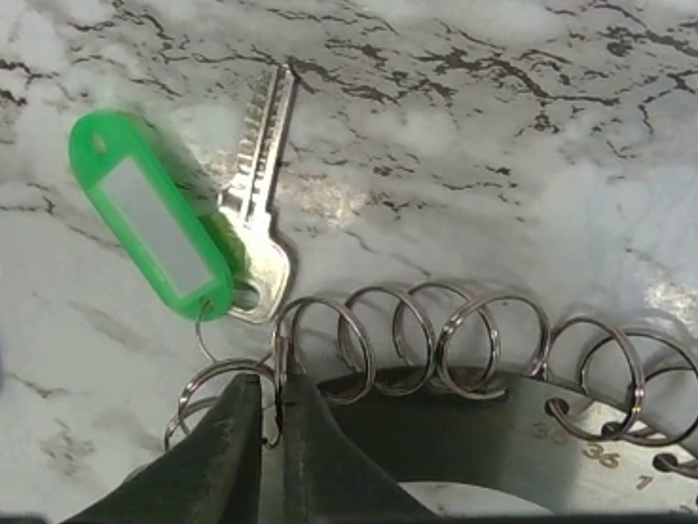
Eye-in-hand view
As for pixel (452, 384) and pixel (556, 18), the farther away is pixel (452, 384).
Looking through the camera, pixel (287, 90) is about 13.9 centimeters away.
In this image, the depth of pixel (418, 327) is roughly 15.0 centimeters.
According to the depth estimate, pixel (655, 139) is 12.9 centimeters from the camera.
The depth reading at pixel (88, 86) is 15.0 centimeters.
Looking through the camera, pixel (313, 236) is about 14.9 centimeters away.
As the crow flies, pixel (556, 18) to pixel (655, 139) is 2.6 centimeters.
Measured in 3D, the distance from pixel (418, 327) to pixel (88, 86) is 8.3 centimeters.
